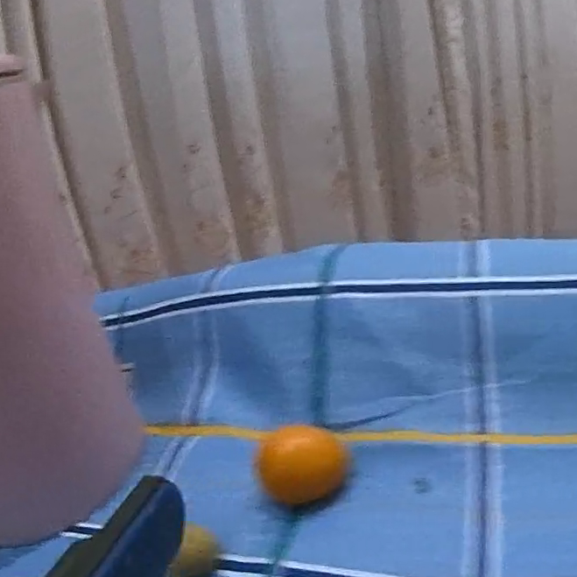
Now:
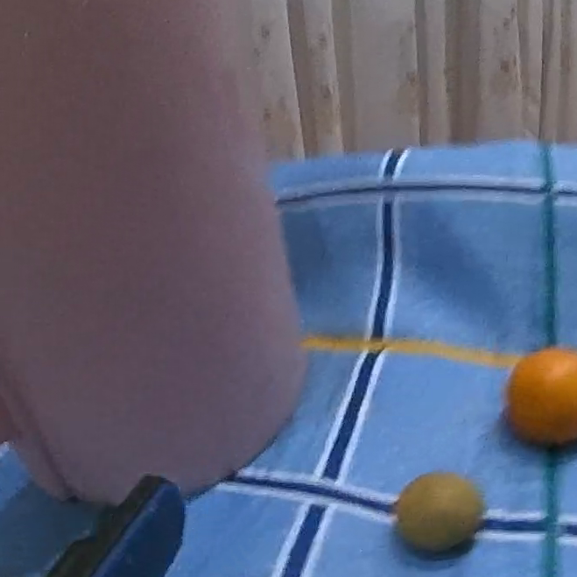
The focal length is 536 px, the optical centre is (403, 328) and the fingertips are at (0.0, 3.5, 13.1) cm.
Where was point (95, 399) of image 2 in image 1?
out of view
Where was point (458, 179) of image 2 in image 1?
[256, 286]
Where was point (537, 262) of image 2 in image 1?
[309, 352]
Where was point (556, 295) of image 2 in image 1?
[325, 379]
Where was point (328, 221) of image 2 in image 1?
[168, 332]
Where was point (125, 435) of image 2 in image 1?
[4, 496]
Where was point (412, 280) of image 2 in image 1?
[223, 375]
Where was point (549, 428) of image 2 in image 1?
[283, 492]
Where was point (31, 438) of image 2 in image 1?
out of view
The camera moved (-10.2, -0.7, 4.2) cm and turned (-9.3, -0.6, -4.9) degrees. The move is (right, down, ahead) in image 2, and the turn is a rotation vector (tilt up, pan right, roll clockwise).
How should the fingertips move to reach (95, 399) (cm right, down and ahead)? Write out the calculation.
In image 1: out of view, so can't triangulate
Depth by eye ≈ 14.3 cm
Right of the camera ≈ -9.4 cm
Down from the camera ≈ 2.2 cm
Offset = (right, down, depth) - fingertips = (-9.4, 2.2, 14.3) - (0.0, 3.5, 13.1) = (-9.4, -1.3, 1.2) cm
If I closed now, would that point be between the fingertips? no
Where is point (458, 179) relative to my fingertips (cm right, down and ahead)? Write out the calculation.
In image 1: (256, 286)
Lens distortion: small
Corrected for the turn = (256, 286) rotated by (9.3, 0.6, 4.9) degrees = (266, 184)
Disparity in x = 266 - 458 = -192 px
Pixels from centre = 266 - 403 = -137 px
Depth = (focal length × move right - pixels from centre × move ahead) / disparity = (536 × (-10.2) - (-137) × 4.2) / (-192) = (-5467.2 - (-575.4)) / (-192) = -4891.8 / (-192) = 25.5 cm
Right of the camera ≈ 2.7 cm
Down from the camera ≈ -7.3 cm
Offset = (right, down, depth) - fingertips = (2.7, -7.3, 25.5) - (0.0, 3.5, 13.1) = (2.7, -10.8, 12.4) cm
If I closed now, would that point be between the fingertips? no
